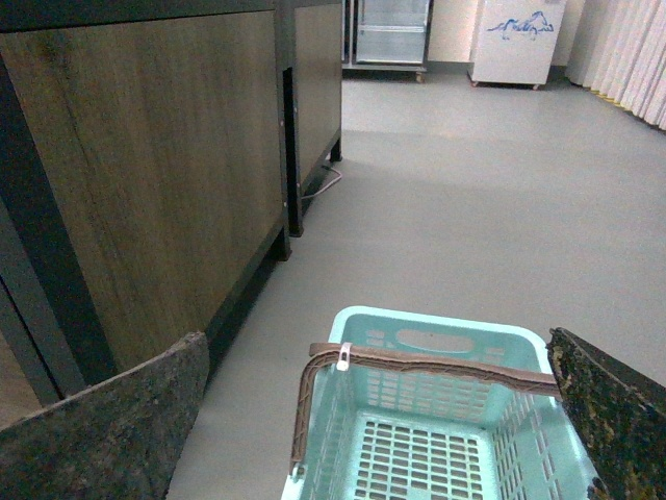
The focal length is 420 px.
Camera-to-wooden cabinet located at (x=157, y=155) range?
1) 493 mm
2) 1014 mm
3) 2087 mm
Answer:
1) 493 mm
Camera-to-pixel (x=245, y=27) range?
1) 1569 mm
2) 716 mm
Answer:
2) 716 mm
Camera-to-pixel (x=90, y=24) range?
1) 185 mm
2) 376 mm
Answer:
2) 376 mm
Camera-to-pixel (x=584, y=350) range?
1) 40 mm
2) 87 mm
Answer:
2) 87 mm
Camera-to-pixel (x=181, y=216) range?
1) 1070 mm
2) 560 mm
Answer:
2) 560 mm
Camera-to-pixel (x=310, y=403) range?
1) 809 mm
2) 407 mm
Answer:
2) 407 mm
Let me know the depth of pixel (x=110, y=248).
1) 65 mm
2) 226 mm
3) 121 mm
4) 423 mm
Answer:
4) 423 mm
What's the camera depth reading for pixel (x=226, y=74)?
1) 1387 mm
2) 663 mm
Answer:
2) 663 mm
